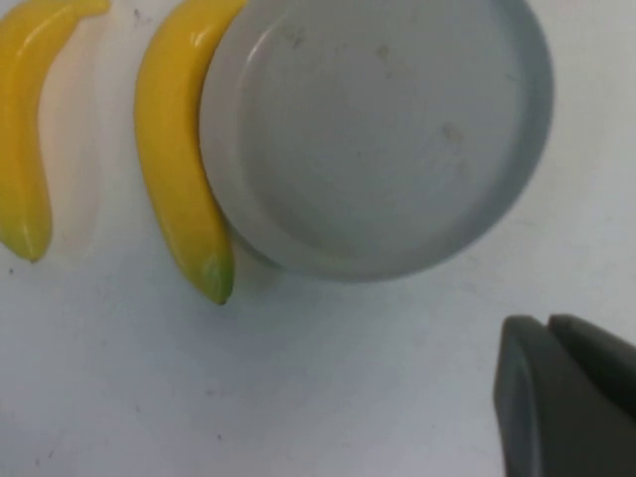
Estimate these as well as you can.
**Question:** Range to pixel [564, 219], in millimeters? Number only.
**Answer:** 288

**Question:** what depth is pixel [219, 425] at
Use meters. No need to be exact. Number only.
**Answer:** 0.33

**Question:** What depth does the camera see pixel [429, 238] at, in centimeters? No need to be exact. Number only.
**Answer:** 30

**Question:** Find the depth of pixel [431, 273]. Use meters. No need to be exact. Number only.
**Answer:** 0.31

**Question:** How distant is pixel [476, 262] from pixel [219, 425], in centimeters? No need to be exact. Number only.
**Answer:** 16

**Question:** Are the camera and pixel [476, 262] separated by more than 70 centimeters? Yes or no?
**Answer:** no

